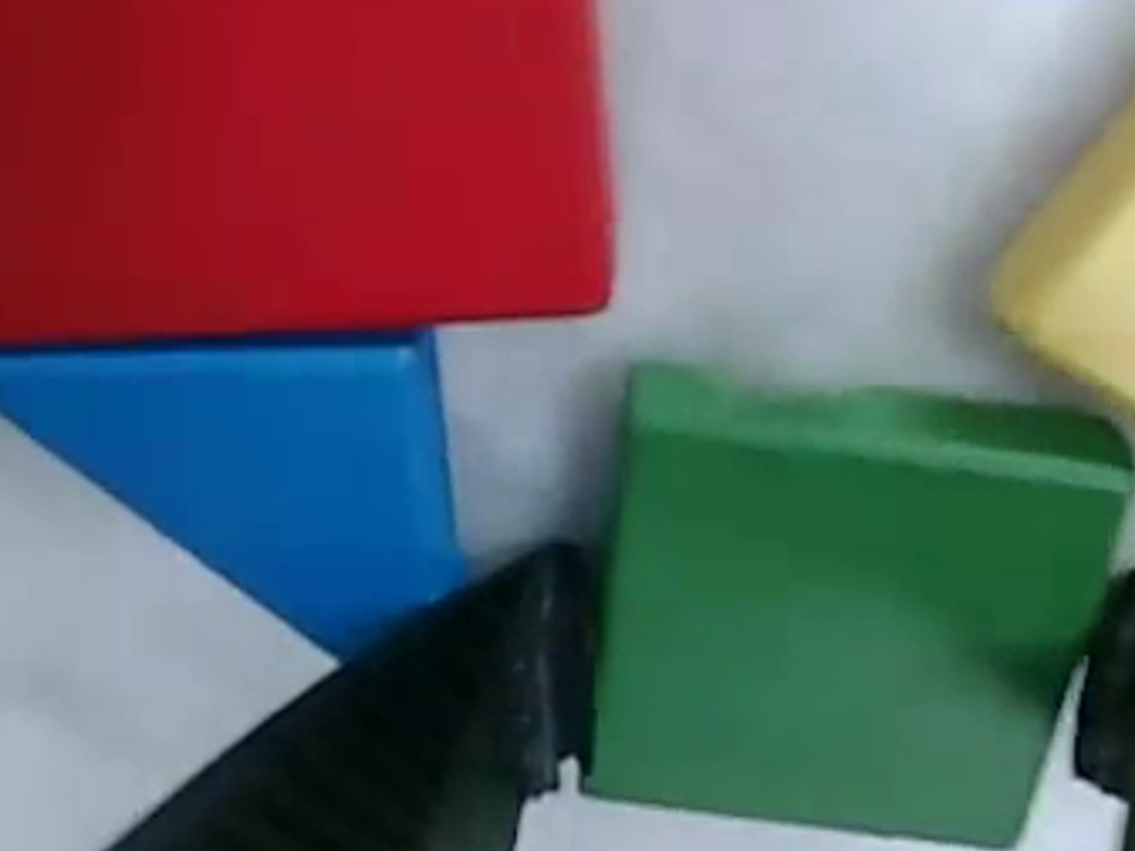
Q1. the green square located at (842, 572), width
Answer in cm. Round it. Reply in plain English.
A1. The estimated width of the green square located at (842, 572) is 4 centimeters.

